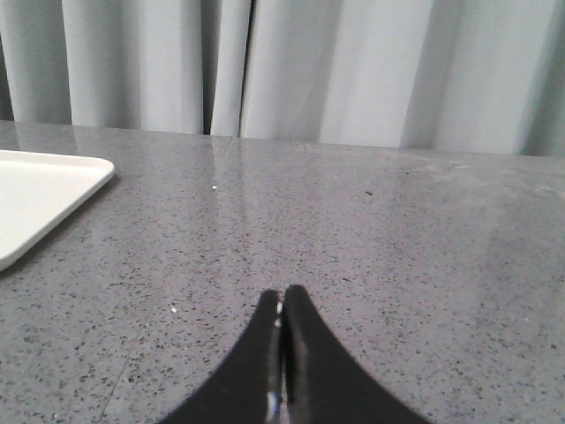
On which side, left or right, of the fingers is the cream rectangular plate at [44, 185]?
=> left
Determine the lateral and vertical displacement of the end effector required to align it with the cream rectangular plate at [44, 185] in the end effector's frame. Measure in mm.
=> left 226 millimetres / down 59 millimetres
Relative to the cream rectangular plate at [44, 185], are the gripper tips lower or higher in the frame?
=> lower
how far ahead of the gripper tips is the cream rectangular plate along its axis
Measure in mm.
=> 291 millimetres
